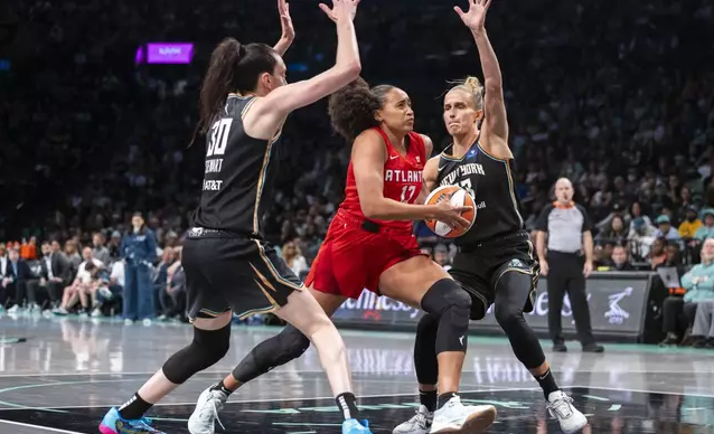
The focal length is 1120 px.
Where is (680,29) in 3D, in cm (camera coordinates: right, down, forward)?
(765, -443, 2645)

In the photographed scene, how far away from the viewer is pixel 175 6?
110 ft

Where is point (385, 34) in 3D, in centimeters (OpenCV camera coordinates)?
(79, -507, 3100)

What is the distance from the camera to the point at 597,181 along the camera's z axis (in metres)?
22.5

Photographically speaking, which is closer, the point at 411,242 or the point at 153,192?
the point at 411,242

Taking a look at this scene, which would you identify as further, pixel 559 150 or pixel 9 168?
pixel 9 168

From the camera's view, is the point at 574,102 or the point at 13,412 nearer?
the point at 13,412

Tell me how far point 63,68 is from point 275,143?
30.8m

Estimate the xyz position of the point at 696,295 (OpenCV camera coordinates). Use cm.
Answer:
(447, 104, 1474)

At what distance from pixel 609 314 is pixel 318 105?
17.7 meters

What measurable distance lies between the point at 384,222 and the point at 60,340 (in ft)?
31.5

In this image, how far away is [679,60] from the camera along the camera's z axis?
85.5 feet

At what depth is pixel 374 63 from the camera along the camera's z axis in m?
30.8

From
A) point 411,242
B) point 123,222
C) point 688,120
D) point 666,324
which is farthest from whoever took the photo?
point 123,222

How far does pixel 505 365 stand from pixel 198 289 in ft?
21.5

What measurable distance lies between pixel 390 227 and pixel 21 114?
29.3 m

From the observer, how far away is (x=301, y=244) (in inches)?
838

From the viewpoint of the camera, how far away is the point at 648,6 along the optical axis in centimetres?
2717

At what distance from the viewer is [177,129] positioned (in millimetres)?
33070

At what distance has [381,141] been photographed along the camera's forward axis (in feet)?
20.7

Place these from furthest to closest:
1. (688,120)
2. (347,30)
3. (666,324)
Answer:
(688,120) > (666,324) > (347,30)

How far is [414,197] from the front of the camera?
6.55 metres

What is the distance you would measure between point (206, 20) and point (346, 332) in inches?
698
